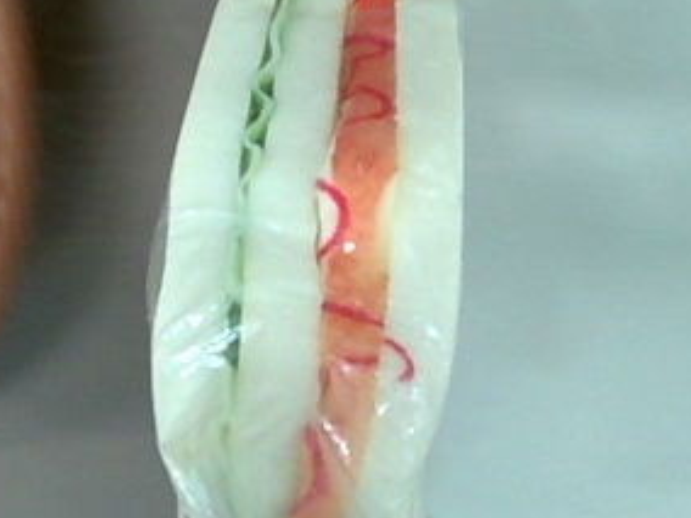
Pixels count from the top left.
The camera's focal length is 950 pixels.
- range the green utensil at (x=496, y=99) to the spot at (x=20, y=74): no green utensil in view
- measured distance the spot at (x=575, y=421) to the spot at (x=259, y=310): 7.8 inches
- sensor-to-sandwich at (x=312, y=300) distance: 5.2 inches
